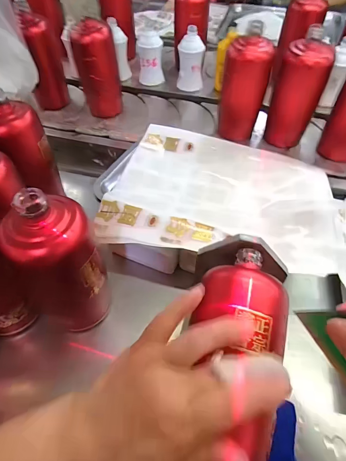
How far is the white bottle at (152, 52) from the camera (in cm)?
66.6
